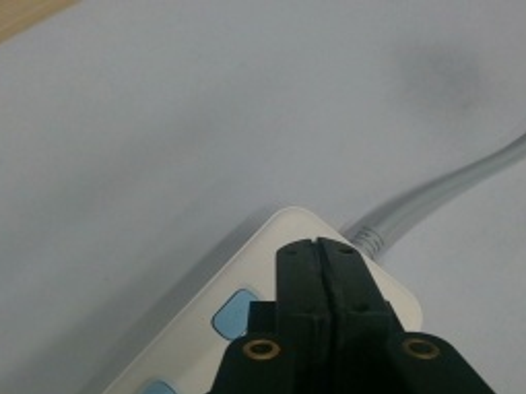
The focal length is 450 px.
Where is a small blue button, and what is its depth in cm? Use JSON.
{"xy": [232, 316], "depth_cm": 15.8}
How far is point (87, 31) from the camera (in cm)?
22.9
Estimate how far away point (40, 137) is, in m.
0.20
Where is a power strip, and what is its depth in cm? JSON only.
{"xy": [168, 376], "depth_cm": 14.9}
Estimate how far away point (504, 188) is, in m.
0.23
